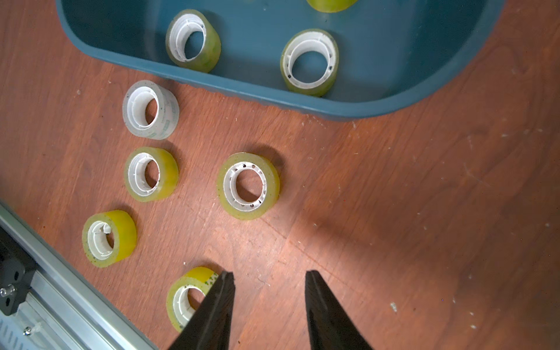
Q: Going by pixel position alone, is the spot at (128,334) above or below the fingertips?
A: below
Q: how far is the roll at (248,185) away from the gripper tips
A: 0.084m
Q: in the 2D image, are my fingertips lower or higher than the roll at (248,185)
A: lower
